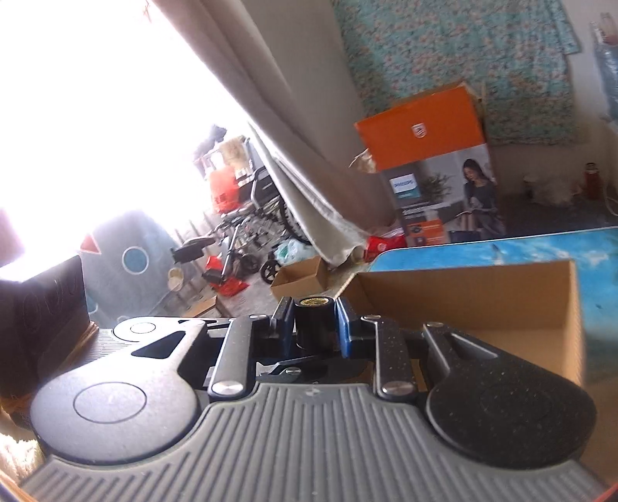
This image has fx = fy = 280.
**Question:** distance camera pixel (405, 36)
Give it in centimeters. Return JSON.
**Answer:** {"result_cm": 127.8}

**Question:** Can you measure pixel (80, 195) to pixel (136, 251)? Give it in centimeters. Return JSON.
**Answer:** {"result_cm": 67.5}

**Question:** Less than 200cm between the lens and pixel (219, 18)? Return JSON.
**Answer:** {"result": true}

